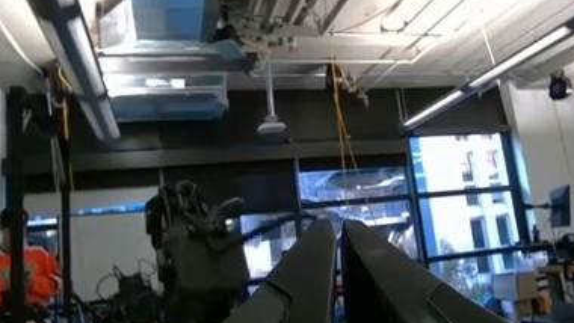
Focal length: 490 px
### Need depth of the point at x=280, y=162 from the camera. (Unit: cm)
Estimated at 553.4 cm.

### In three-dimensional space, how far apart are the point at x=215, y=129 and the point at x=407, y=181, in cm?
They're about 226.6 cm apart.

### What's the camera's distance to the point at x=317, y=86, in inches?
Around 225.8 in.

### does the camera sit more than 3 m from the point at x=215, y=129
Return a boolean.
true

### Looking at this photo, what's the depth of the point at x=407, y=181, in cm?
Estimated at 560.5 cm.

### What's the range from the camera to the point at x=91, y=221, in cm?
The camera is 509.3 cm from the point at x=91, y=221.

